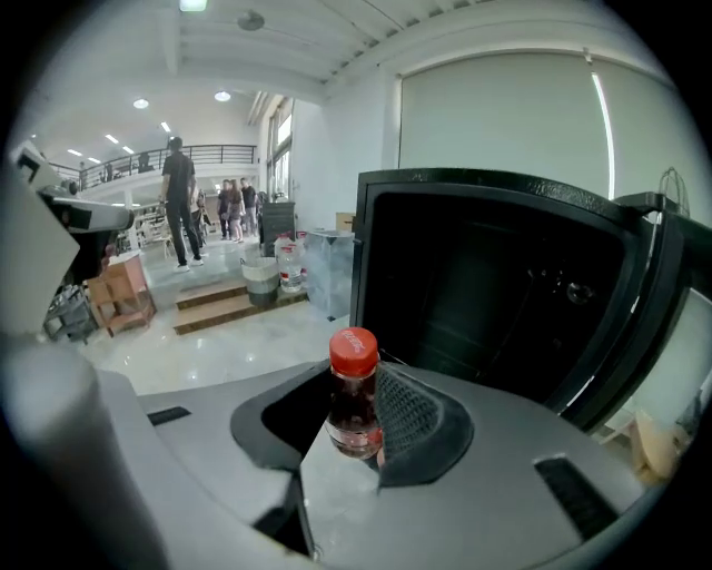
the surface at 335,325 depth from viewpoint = 150.2 cm
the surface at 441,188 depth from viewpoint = 16.4 cm
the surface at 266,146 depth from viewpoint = 496.5 cm
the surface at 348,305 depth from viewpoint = 164.4 cm
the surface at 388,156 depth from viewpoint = 136.8 cm
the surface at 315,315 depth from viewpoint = 163.1 cm
